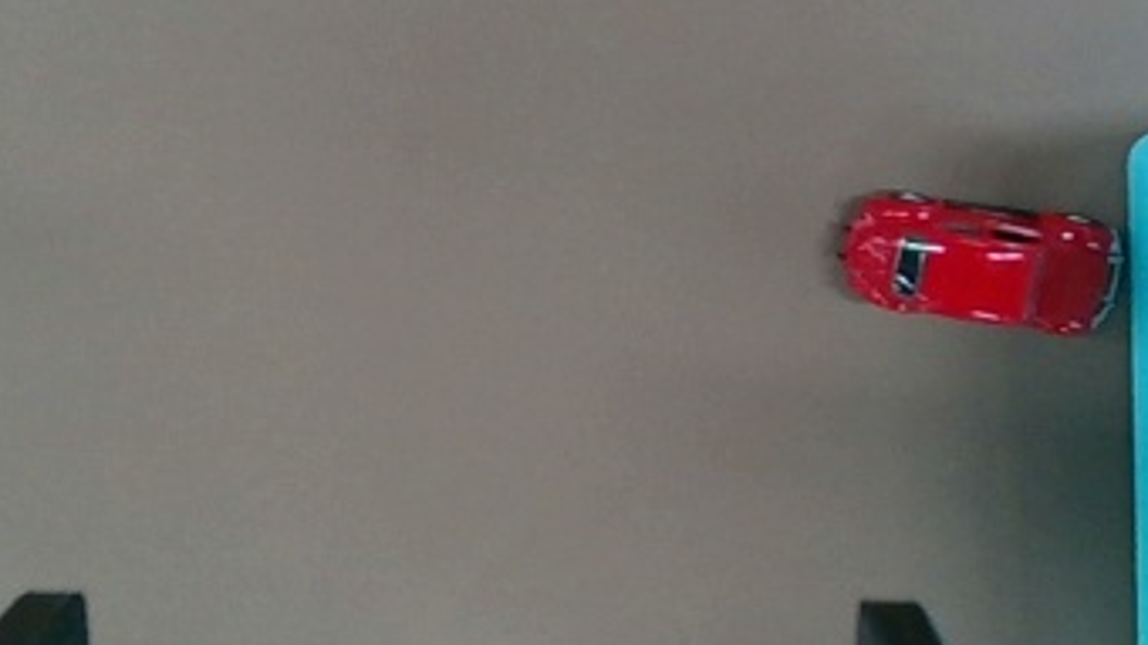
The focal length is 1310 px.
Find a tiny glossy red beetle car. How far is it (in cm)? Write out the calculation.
Pixel: (987, 265)
Edges: (842, 243), (1120, 282)
Apparent span = sqrt((1120 - 842)^2 + (282 - 243)^2) = 281 px
Actual span ≈ 11.1 cm
Distance from the camera = focal length * actual span / apparent span = 1310 * 11.1 / 281 = 51.7 cm
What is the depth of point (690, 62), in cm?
51.9
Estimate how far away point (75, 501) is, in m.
0.569
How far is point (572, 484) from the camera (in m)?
0.563
